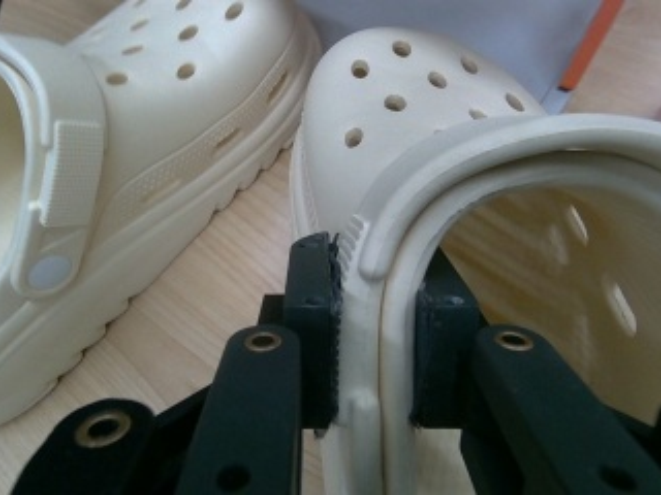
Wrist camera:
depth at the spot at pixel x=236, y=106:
7.7 in
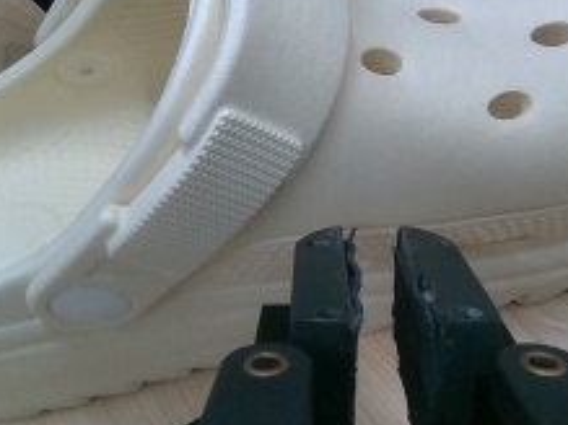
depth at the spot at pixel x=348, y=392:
3.0 in
